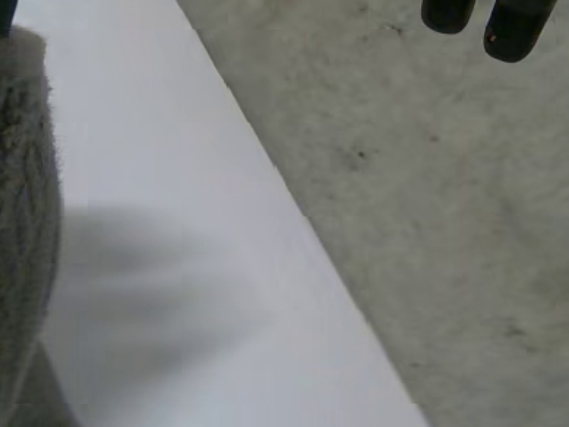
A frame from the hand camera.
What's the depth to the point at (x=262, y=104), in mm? ~571 mm
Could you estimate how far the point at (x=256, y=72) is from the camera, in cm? ~57.3 cm
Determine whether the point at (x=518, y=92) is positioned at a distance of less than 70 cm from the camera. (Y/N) Y
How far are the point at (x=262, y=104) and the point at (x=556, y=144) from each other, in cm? ~26.8 cm
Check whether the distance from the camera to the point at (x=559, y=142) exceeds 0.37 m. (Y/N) Y
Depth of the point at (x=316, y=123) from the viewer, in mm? ~551 mm
